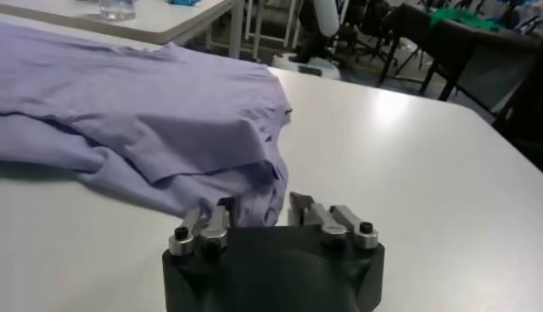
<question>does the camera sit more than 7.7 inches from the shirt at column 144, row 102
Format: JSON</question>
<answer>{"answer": true}</answer>
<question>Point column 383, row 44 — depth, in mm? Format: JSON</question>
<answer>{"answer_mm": 3695}</answer>
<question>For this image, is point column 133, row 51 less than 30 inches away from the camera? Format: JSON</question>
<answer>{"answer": true}</answer>
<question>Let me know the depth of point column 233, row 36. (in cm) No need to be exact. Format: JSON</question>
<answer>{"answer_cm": 163}</answer>
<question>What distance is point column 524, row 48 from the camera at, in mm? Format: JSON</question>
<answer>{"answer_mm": 1730}</answer>
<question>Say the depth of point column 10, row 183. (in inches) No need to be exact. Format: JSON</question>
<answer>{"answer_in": 8}</answer>
